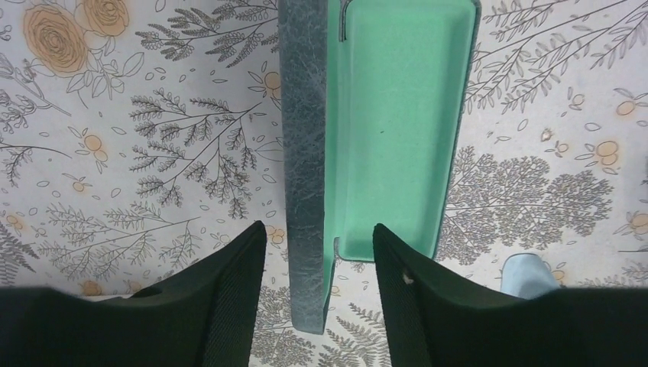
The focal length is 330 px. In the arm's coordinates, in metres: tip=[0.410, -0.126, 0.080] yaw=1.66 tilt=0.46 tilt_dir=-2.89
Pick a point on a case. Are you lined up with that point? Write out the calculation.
Case: at (398, 123)
Spot straight below the gripper: (320, 228)
Gap right in the image: about 0.041 m
Gap up in the image: about 0.032 m
Image right, in the arm's axes = (cos(yaw), sin(yaw)) = (cos(1.66), sin(1.66)) = (-0.089, 0.996)
Image up, in the arm's axes = (-sin(yaw), cos(yaw)) = (-0.996, -0.089)
Move = gap right * image right + gap up * image up = 0.041 * (-0.089, 0.996) + 0.032 * (-0.996, -0.089) = (-0.036, 0.038) m
Target = tip + move = (0.410, -0.126) + (-0.036, 0.038) = (0.374, -0.088) m
Distance to move = sqrt((-0.036)^2 + 0.038^2) = 0.052 m
Lined up (within 0.02 m)? 0.052 >= 0.02, so no
